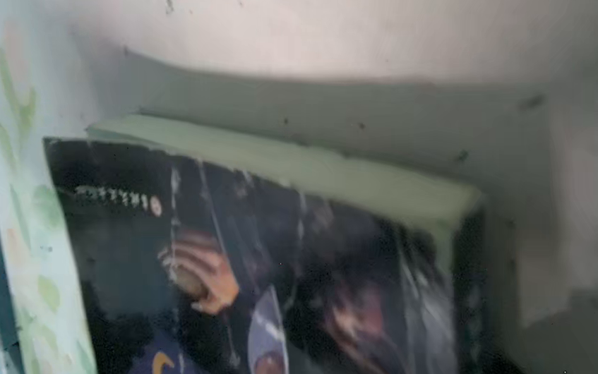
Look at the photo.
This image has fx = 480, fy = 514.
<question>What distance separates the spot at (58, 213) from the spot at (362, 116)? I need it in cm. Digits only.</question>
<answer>24.3</answer>
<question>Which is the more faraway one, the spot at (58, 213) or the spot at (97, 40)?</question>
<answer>spot at (58, 213)</answer>
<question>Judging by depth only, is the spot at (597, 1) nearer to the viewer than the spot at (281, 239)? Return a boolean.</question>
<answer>True</answer>
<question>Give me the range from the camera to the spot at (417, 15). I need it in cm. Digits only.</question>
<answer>8.6</answer>
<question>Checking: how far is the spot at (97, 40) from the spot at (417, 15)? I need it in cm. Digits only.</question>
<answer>15.2</answer>
